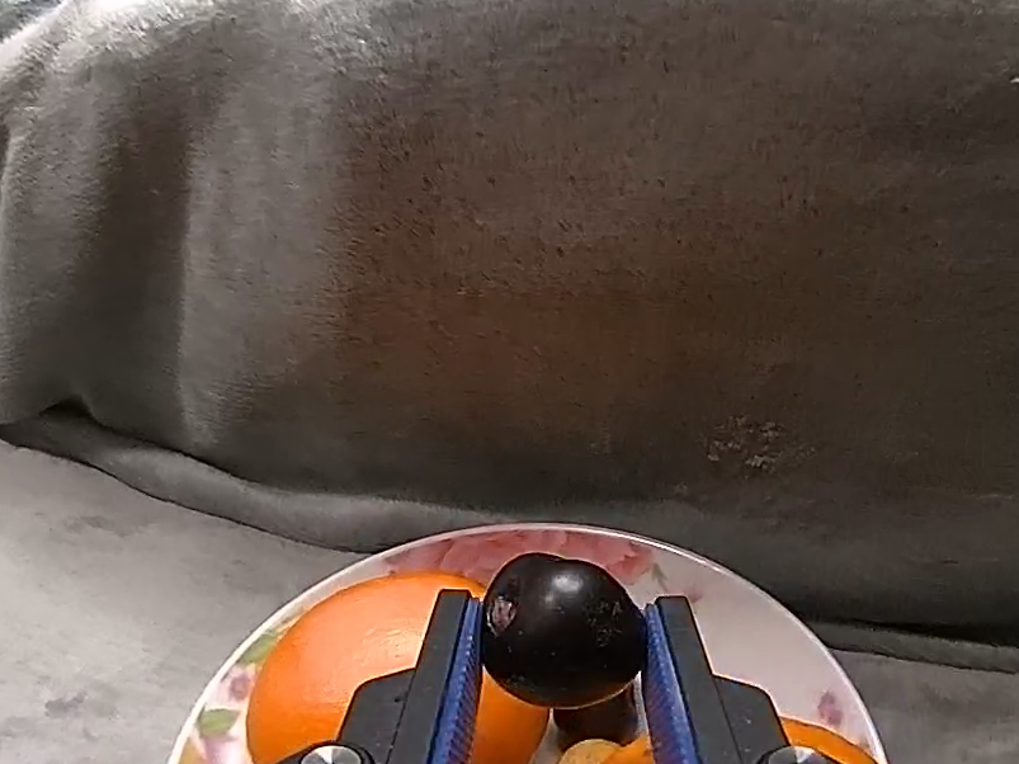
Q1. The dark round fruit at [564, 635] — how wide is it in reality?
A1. Approx. 2.4 centimetres

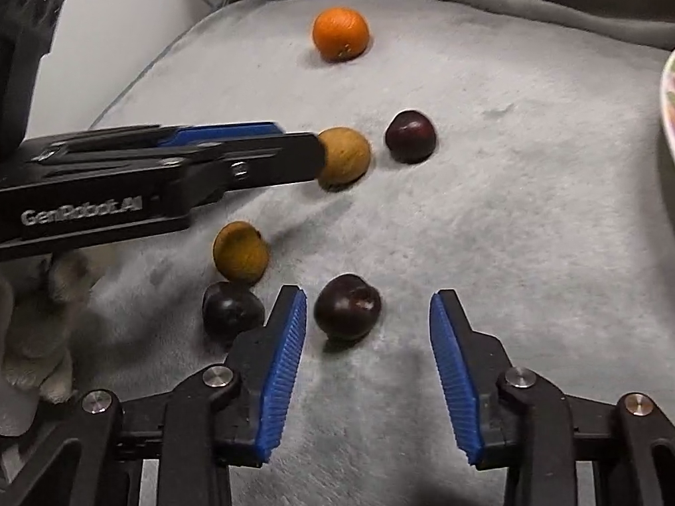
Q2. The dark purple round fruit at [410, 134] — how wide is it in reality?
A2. Approx. 2.3 centimetres

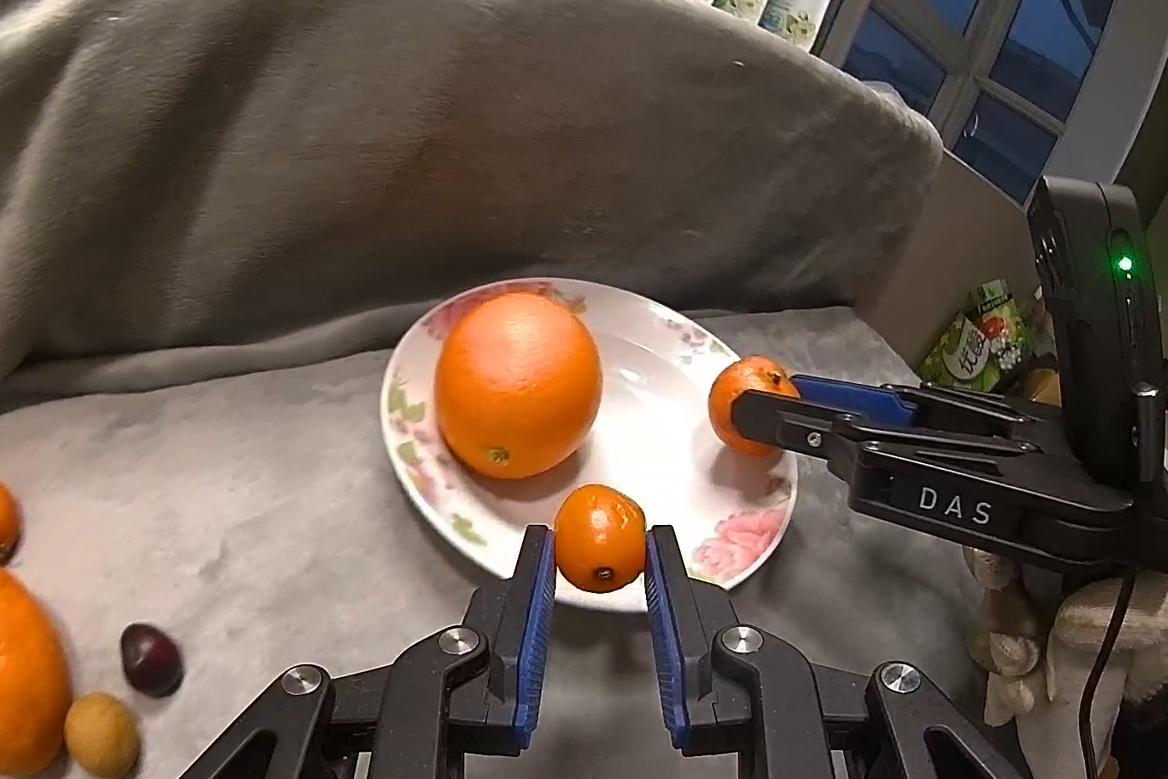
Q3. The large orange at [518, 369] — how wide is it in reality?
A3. Approx. 6.0 centimetres

